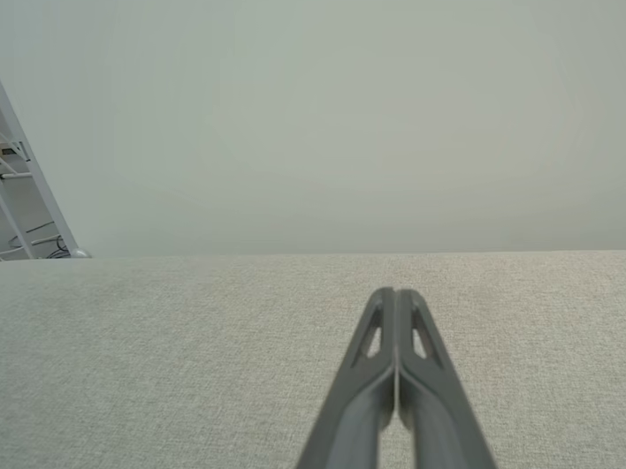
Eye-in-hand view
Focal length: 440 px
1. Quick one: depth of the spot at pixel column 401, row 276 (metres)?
Approximately 0.407 metres.
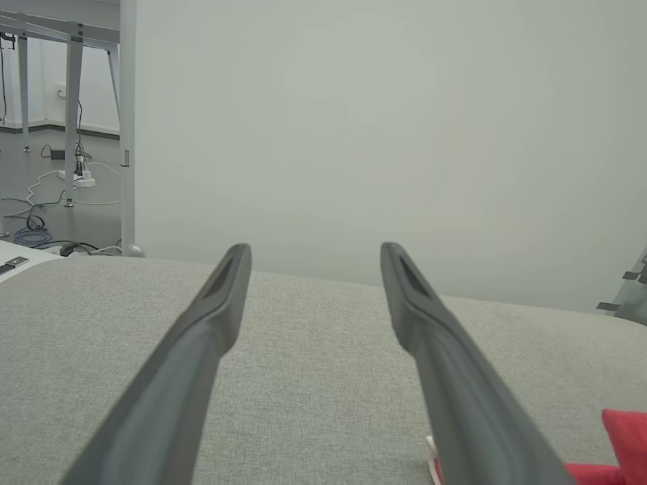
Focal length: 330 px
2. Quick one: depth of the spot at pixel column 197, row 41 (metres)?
Approximately 0.558 metres.
